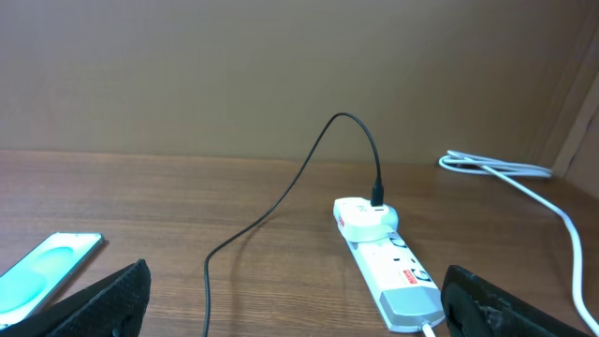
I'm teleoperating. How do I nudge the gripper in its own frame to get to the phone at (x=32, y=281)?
0.277 m to the left, 0.168 m down, 0.163 m forward
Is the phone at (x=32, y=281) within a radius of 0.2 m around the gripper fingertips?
no
